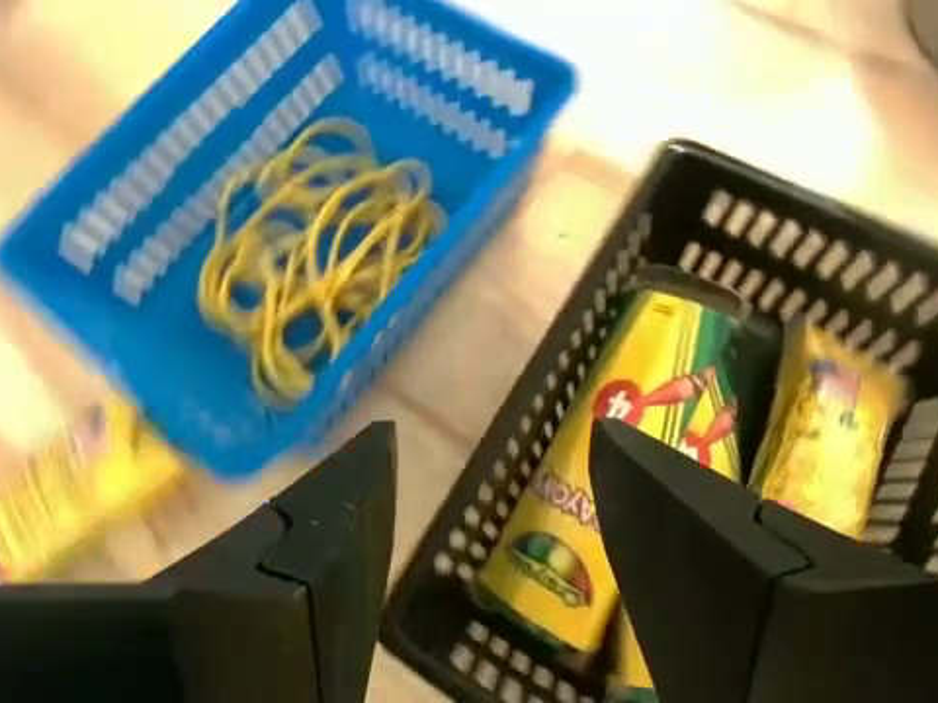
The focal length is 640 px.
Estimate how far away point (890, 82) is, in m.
0.238
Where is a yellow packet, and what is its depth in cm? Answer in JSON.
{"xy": [104, 469], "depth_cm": 20.0}
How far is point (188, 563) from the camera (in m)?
0.063
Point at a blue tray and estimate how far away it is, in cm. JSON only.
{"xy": [399, 65], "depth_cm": 23.5}
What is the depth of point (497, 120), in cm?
22.1
